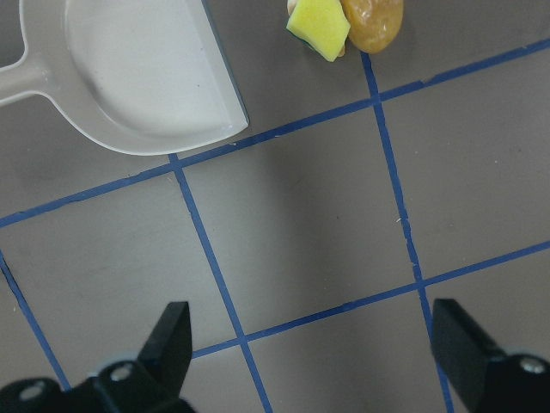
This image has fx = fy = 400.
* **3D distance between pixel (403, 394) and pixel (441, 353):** 19 inches
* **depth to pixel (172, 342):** 5 inches
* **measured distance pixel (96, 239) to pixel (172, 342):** 16 inches
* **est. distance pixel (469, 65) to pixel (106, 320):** 21 inches
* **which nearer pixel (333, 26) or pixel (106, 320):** pixel (333, 26)
